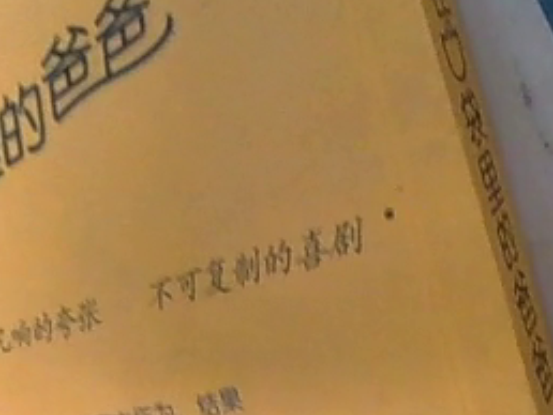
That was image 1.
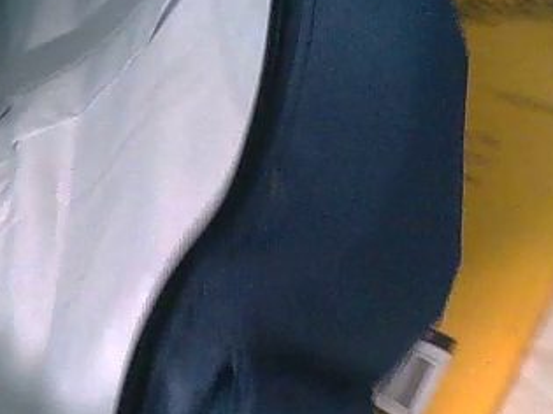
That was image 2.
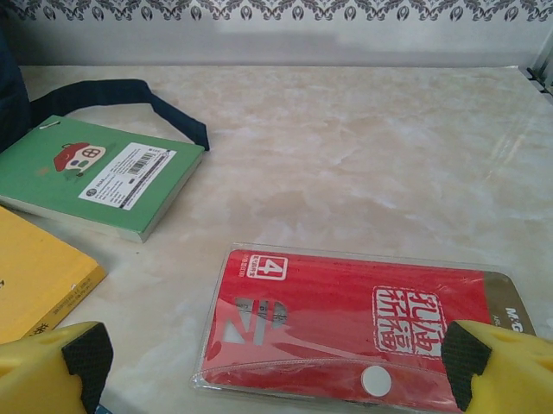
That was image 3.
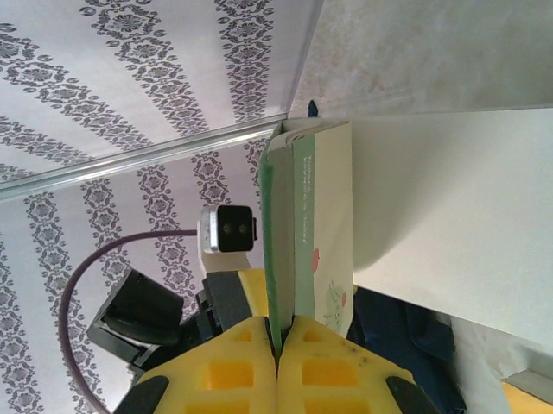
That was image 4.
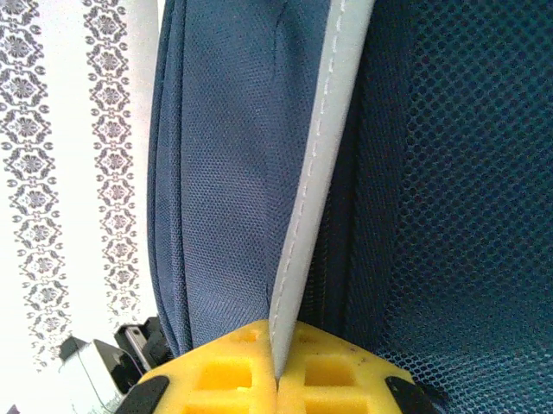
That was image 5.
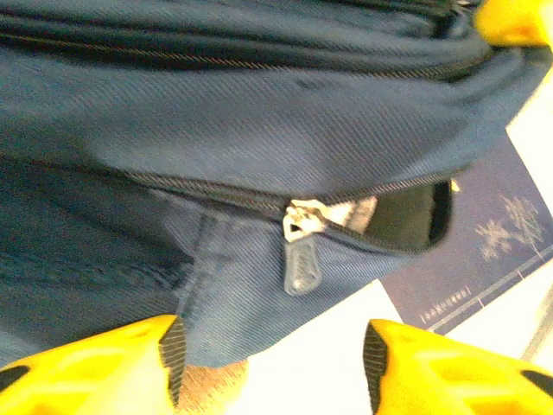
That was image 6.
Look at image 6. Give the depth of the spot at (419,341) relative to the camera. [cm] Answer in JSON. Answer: {"answer_cm": 7.6}
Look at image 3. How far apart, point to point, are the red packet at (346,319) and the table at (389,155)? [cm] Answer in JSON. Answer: {"answer_cm": 15.7}
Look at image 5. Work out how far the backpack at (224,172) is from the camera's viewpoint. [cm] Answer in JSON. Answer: {"answer_cm": 10.5}
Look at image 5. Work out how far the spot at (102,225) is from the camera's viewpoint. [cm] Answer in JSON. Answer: {"answer_cm": 65.7}
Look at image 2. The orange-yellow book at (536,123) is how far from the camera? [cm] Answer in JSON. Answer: {"answer_cm": 24.0}
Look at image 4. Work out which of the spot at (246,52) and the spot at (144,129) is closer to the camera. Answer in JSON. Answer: {"answer": "spot at (246,52)"}
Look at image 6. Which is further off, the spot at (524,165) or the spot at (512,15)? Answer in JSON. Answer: {"answer": "spot at (524,165)"}
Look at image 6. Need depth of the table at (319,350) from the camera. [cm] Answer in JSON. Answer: {"answer_cm": 21.5}
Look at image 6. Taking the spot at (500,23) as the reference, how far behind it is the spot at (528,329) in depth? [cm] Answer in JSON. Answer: {"answer_cm": 13.8}
